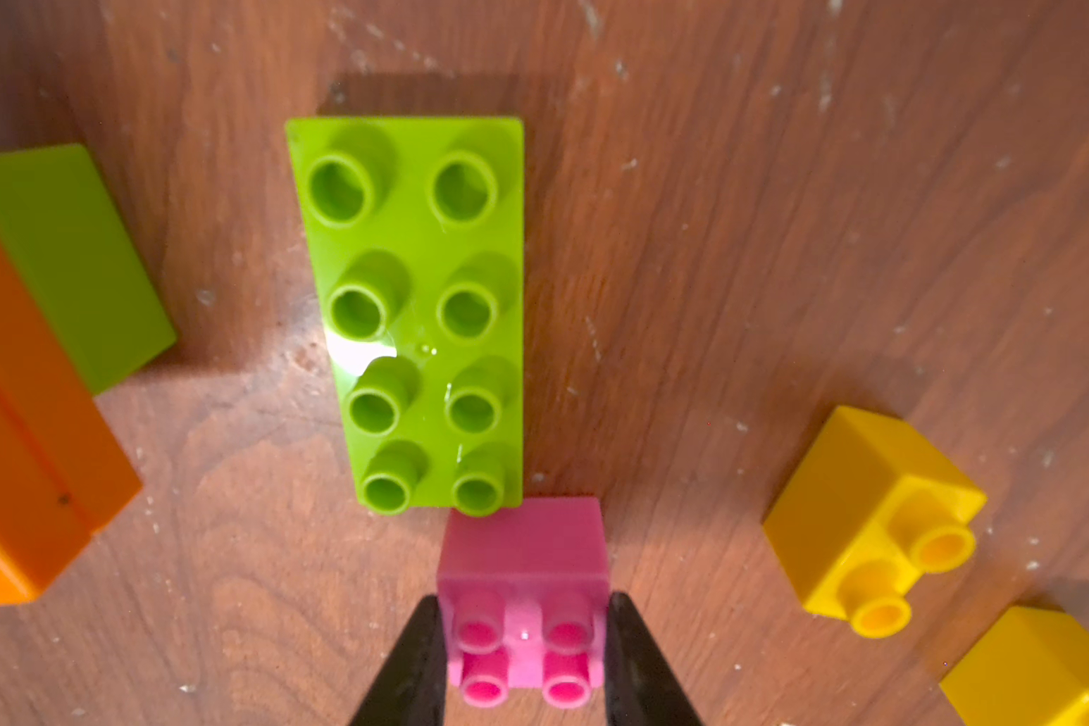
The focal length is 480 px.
camera depth of the long lime-green brick @ x=417, y=305: 7.0 centimeters
camera depth of the pink brick @ x=525, y=562: 8.6 centimeters
camera depth of the short lime-green brick @ x=66, y=255: 6.8 centimeters
approx. length of the long lime-green brick @ x=417, y=305: 5.7 centimeters
gripper opening for the long lime-green brick @ x=417, y=305: 2.8 centimeters
straight-line distance the short lime-green brick @ x=66, y=255 to the long lime-green brick @ x=417, y=305: 5.1 centimeters
